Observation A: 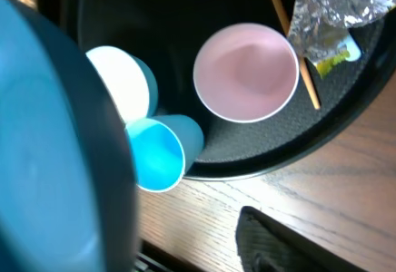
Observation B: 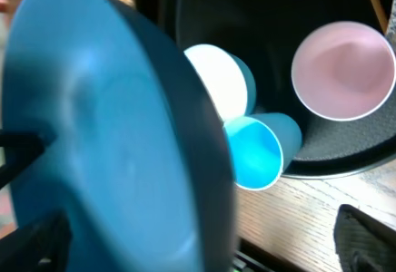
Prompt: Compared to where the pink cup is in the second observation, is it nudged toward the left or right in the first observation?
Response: Left

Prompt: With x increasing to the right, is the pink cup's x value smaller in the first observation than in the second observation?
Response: Yes

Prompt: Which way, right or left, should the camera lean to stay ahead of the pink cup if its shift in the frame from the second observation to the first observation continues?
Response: Left

